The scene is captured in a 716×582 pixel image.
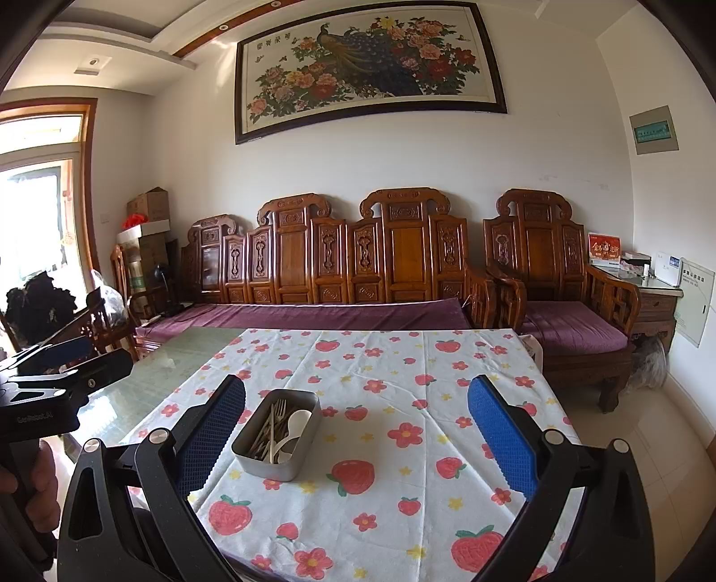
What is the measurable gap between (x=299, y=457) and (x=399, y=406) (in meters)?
0.253

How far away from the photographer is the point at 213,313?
1.630 metres

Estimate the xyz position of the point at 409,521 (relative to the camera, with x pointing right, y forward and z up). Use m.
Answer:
(0.078, 0.307, -0.323)

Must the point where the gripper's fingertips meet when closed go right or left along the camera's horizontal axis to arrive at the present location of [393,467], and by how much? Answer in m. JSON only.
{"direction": "right", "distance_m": 0.063}

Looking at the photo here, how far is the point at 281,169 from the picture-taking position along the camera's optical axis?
63.42 inches

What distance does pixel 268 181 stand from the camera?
1654 millimetres

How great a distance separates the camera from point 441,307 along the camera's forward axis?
137.9cm

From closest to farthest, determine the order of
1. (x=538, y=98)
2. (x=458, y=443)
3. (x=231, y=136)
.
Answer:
(x=458, y=443)
(x=538, y=98)
(x=231, y=136)

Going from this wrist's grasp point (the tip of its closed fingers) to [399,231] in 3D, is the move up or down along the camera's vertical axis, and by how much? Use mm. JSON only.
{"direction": "up", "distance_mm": 436}

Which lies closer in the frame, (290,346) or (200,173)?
(290,346)

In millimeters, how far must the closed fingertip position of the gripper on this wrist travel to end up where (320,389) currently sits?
567

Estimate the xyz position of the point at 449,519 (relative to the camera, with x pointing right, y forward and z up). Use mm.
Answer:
(137, 298, -321)

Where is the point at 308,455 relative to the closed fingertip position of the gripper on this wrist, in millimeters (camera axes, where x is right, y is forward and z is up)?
(-90, 326, -250)

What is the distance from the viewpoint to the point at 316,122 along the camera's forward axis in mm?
1454

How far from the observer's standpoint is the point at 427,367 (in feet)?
2.338

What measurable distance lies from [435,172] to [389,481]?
153.1 centimetres

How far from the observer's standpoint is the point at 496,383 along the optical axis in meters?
0.594

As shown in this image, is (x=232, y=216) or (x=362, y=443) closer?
(x=362, y=443)

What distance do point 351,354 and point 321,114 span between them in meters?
1.472

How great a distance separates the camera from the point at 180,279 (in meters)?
1.929

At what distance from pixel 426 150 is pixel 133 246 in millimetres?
2182

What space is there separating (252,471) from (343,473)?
16.4cm

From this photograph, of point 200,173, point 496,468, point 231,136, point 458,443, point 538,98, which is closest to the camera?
point 496,468

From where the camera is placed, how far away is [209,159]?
5.517 feet

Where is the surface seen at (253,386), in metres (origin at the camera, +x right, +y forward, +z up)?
(-0.277, 0.680, -0.226)

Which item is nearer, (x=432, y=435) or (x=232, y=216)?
(x=432, y=435)

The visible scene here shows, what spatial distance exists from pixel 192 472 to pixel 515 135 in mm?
1860
